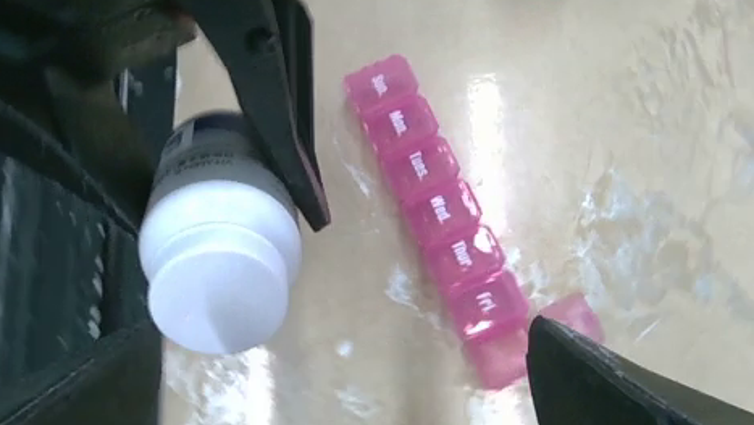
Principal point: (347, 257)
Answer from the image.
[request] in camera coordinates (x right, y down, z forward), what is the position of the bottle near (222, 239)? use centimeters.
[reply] (-3.4, -0.5, 17.2)
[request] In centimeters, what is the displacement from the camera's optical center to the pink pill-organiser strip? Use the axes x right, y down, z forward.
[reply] (7.5, 2.5, 34.0)
